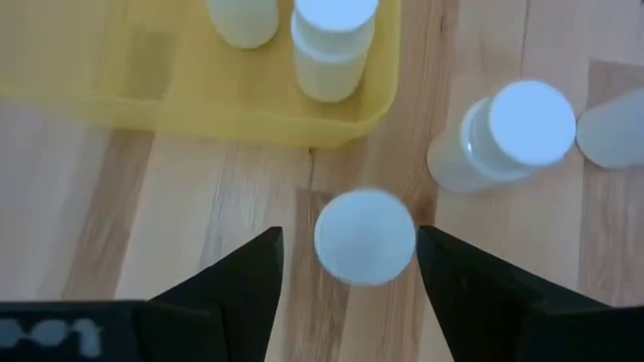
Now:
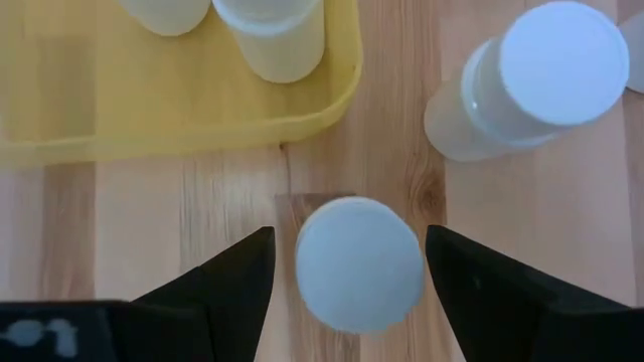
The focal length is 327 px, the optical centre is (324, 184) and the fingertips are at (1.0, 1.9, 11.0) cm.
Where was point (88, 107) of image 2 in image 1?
[159, 86]
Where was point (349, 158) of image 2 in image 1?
[363, 171]
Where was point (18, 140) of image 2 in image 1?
[97, 93]
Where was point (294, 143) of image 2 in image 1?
[321, 150]
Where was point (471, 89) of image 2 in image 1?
[467, 133]
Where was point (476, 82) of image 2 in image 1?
[472, 128]
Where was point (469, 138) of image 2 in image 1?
[462, 169]
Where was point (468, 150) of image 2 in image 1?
[460, 180]
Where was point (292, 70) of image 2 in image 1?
[331, 93]
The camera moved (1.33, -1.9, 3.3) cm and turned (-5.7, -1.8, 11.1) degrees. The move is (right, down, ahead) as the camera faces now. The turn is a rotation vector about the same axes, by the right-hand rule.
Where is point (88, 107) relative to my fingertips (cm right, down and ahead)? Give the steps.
Match in image 1: (159, 86)
Lens distortion: small
Corrected for the turn = (159, 86) rotated by (5.7, 1.8, -11.1) degrees = (148, 85)
Shift in x = 148 - 88 = 60 px
Pixels from centre = 148 - 324 = -176 px
Depth = (focal length * move right - pixels from centre * move ahead) / shift = (327 * 1.33 - (-176) * 3.3) / 60 = (434.91 - (-580.8)) / 60 = 1015.71 / 60 = 16.9 cm
Right of the camera: about -12.4 cm
Down from the camera: about -4.1 cm
From the fingertips = (right, down, depth) - fingertips = (-12.4, -4.1, 16.9) - (1.0, 1.9, 11.0) = (-13.4, -6.0, 5.9) cm
Between the fingers? no
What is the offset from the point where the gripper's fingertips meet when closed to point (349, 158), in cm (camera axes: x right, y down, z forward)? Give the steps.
Match in image 1: (363, 171)
Lens distortion: small
Corrected for the turn = (363, 171) rotated by (5.7, 1.8, -11.1) degrees = (367, 130)
Shift in y = 130 - 158 = -28 px
Pixels from centre = 130 - 184 = -54 px
Depth = (focal length * move down - pixels from centre * move ahead) / shift = (327 * (-1.9) - (-54) * 3.3) / (-28) = (-621.3 - (-178.2)) / (-28) = -443.1 / (-28) = 15.8 cm
Right of the camera = (x - centre x) * depth / focal length = (349 - 324) * 15.8 / 327 = 1.2 cm
Down from the camera = (y - centre y) * depth / focal length = (158 - 184) * 15.8 / 327 = -1.3 cm
From the fingertips = (right, down, depth) - fingertips = (1.2, -1.3, 15.8) - (1.0, 1.9, 11.0) = (0.2, -3.2, 4.8) cm
Between the fingers? no
